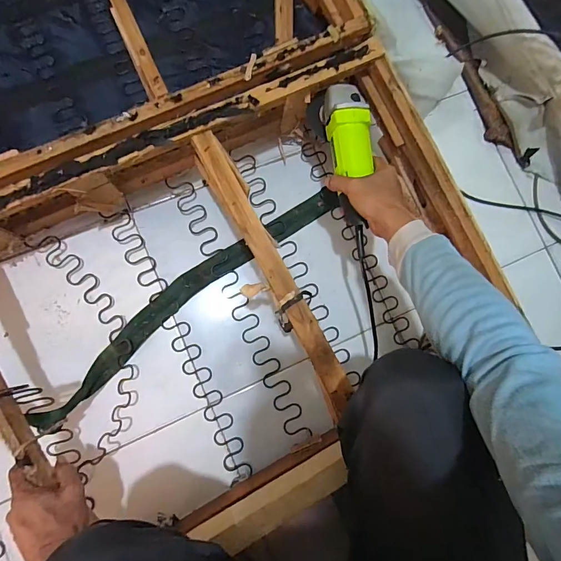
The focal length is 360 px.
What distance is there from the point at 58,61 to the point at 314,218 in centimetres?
59.8

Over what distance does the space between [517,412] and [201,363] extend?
52.7 centimetres

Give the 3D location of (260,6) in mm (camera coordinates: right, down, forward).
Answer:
(-43, -588, 774)

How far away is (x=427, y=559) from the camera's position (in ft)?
1.17

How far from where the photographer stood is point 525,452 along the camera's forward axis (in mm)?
261

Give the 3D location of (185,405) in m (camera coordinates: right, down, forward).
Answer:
(-0.178, 0.234, 0.675)

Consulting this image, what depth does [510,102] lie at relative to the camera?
809 mm

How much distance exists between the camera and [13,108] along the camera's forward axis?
693 mm

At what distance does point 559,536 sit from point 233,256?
23.27 inches

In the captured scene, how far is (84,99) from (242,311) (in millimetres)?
524

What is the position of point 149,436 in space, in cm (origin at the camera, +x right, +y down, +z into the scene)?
(-24.0, 28.5, 66.0)

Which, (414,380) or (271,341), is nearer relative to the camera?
(414,380)

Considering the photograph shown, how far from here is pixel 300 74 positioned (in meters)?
0.60

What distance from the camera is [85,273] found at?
2.220 ft

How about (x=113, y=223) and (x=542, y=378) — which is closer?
(x=542, y=378)

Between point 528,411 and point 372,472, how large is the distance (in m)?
0.18

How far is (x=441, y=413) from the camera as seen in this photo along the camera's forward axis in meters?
0.37

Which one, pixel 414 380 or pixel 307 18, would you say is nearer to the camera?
pixel 414 380

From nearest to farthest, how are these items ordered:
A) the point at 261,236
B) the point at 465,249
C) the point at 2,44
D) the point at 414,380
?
the point at 414,380 → the point at 261,236 → the point at 465,249 → the point at 2,44

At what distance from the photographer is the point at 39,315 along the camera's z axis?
658mm

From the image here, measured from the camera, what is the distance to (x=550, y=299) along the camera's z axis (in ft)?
2.68

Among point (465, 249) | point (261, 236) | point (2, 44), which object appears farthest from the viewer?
point (2, 44)

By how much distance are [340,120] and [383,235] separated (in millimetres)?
200
